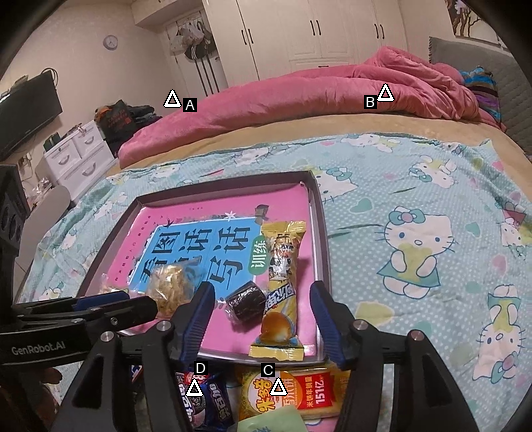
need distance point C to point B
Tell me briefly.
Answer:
Roughly 75.6 centimeters.
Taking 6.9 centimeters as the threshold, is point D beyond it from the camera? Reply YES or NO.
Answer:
YES
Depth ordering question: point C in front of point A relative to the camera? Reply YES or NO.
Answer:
YES
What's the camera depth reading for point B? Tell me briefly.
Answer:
45.4 centimeters, roughly.
